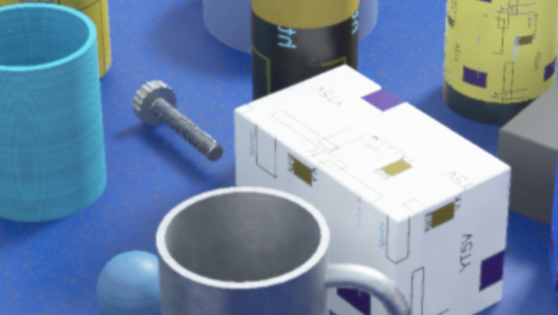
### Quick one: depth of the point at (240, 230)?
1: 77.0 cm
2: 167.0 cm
1

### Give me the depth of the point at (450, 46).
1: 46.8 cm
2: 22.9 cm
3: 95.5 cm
3

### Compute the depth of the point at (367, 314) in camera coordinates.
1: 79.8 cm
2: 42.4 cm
1

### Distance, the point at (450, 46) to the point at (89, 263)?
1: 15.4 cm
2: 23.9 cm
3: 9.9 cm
2

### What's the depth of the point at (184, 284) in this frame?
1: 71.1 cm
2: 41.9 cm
1

